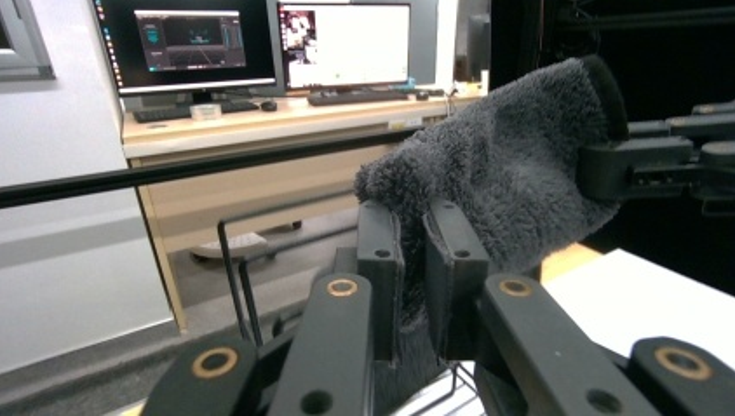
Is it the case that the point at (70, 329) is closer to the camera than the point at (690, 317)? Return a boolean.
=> false
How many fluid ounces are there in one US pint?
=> 16 fluid ounces
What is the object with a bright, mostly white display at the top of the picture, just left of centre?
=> It is a computer monitor.
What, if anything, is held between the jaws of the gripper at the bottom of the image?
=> The gripper is holding a dark grey, fluffy piece of fabric.
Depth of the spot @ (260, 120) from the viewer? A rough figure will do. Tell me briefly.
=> Maybe 1.3 meters.
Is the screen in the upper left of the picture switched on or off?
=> The screen is switched on.
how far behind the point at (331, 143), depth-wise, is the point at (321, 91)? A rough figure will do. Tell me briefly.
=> Roughly 0.6 meters farther from the camera.
